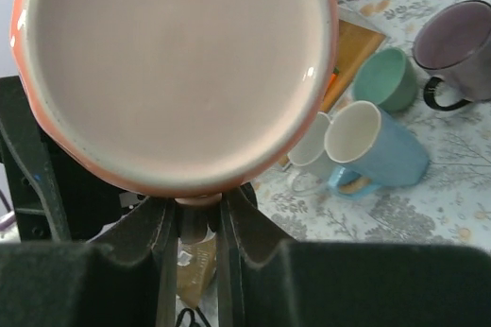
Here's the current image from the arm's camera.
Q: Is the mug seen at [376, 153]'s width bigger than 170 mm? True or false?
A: false
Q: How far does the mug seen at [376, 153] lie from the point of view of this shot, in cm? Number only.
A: 41.6
